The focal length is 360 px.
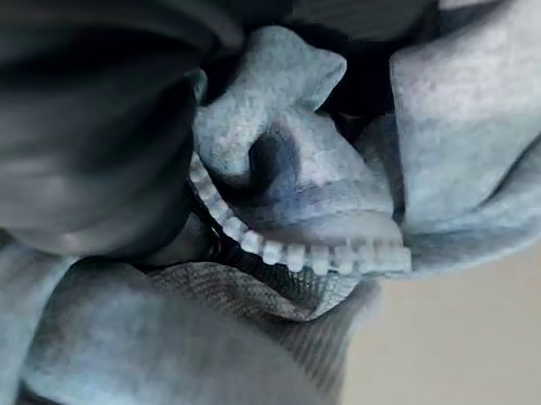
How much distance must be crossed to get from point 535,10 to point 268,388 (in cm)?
9.8

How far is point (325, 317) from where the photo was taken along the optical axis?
0.085 meters

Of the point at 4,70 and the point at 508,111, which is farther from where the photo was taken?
the point at 508,111

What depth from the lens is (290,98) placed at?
0.074m

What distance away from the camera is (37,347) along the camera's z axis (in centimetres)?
6.4

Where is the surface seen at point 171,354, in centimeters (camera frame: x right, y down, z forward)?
(-1.8, 2.8, 6.6)

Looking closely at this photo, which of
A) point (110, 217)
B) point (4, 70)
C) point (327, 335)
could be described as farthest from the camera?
point (327, 335)

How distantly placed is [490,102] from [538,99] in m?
0.012

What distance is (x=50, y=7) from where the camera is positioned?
3.9cm

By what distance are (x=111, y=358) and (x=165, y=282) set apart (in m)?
0.019

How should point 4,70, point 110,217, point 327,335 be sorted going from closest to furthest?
point 4,70 < point 110,217 < point 327,335

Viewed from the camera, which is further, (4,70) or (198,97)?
(198,97)

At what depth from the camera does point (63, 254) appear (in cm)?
6.6

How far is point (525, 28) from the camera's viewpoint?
0.081m

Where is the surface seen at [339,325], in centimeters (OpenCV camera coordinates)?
(1.6, 2.9, 8.6)

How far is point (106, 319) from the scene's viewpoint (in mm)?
68

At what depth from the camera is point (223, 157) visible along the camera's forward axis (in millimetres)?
75

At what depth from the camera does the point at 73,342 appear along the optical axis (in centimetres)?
6.5

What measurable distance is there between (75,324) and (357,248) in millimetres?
56

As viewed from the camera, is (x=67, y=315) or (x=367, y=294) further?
(x=367, y=294)

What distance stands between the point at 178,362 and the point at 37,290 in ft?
0.091

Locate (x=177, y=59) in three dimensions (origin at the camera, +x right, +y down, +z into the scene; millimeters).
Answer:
(-13, -21, 54)
